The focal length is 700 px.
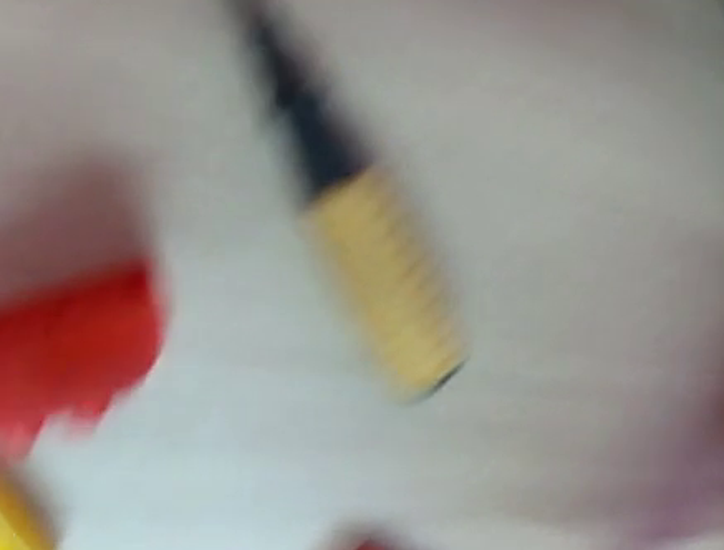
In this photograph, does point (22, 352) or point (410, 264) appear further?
point (410, 264)

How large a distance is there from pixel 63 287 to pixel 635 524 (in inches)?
8.63

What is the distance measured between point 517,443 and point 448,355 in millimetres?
60

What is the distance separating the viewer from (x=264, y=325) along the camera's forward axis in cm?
17.1

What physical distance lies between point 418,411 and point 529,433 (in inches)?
1.63

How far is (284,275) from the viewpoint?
170mm

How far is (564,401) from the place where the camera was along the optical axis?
8.39 inches

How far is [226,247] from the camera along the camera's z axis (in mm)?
163

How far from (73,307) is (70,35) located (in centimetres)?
6.0

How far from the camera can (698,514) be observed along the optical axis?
0.26m

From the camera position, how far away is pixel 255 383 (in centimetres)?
17.4

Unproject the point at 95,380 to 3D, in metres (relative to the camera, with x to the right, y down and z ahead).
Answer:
(-0.053, 0.019, 0.127)

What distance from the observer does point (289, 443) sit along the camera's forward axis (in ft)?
0.59

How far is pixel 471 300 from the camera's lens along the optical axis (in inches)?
7.52

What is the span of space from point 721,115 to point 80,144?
0.642 ft

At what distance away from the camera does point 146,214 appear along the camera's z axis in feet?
0.51

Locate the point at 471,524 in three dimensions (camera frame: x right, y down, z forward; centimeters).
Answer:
(3.4, 7.9, 21.1)

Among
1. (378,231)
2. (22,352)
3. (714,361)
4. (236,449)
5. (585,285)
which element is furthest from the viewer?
(714,361)

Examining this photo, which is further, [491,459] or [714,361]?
[714,361]

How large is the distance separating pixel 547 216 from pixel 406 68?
0.06 meters

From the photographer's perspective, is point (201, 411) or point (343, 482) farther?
point (343, 482)

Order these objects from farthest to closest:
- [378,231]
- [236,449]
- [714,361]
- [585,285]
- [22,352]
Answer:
[714,361], [585,285], [236,449], [378,231], [22,352]

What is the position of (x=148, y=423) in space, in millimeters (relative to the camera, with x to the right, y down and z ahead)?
(-54, 35, 165)
